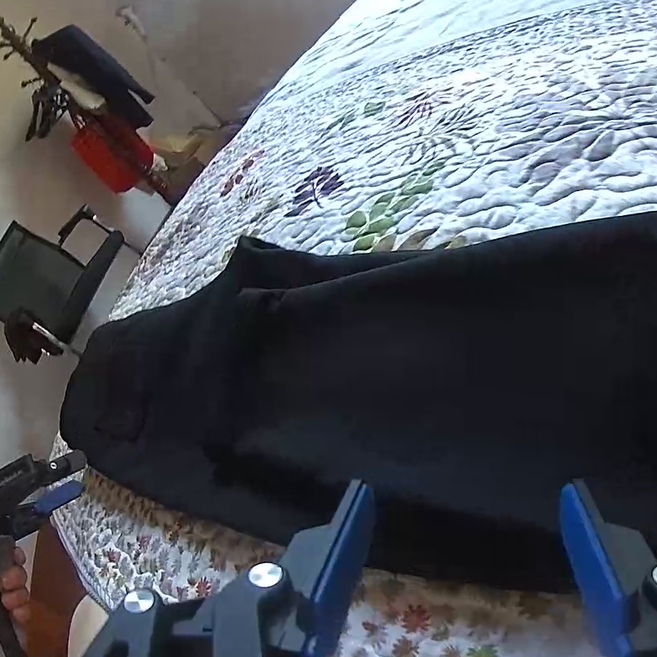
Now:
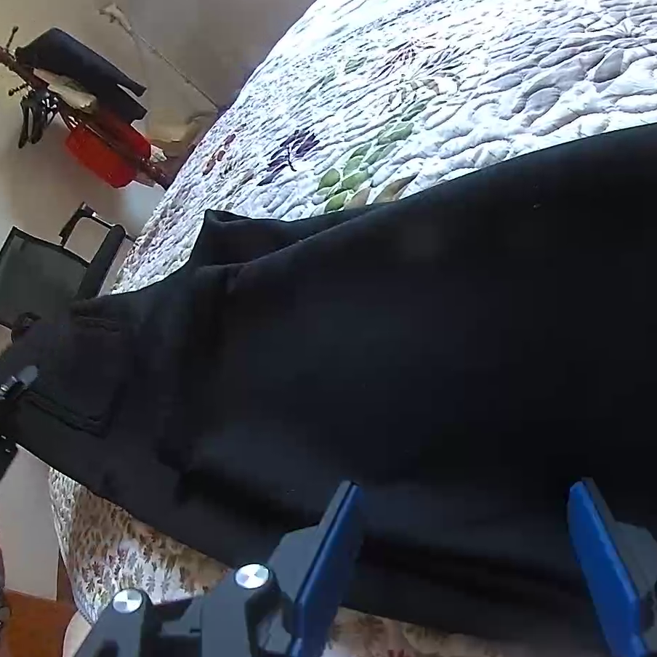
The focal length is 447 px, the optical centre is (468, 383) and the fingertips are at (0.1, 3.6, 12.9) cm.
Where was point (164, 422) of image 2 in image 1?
[210, 419]
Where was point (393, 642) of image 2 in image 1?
[412, 597]
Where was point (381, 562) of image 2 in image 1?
[399, 535]
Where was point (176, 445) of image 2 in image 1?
[219, 439]
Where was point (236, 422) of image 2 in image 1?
[276, 419]
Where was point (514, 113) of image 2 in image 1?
[521, 182]
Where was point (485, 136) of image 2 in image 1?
[496, 201]
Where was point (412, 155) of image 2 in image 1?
[433, 210]
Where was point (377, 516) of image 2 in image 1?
[398, 494]
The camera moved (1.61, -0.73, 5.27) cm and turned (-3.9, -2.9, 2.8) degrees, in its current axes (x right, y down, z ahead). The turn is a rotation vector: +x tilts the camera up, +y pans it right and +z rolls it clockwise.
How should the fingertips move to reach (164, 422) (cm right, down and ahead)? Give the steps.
Same point in image 1: (210, 419)
Lens distortion: too large to triangulate
Depth by eye ≈ 21.6 cm
Right of the camera ≈ -17.7 cm
Down from the camera ≈ 2.3 cm
From the fingertips = (right, down, depth) - fingertips = (-17.7, 2.3, 21.6) - (0.1, 3.6, 12.9) = (-17.8, -1.3, 8.7) cm
Between the fingers? no
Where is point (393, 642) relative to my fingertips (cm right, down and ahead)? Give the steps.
Same point in image 1: (412, 597)
Lens distortion: too large to triangulate
Depth by eye ≈ 13.7 cm
Right of the camera ≈ -2.7 cm
Down from the camera ≈ 9.1 cm
From the fingertips = (right, down, depth) - fingertips = (-2.7, 9.1, 13.7) - (0.1, 3.6, 12.9) = (-2.8, 5.5, 0.8) cm
Between the fingers? no
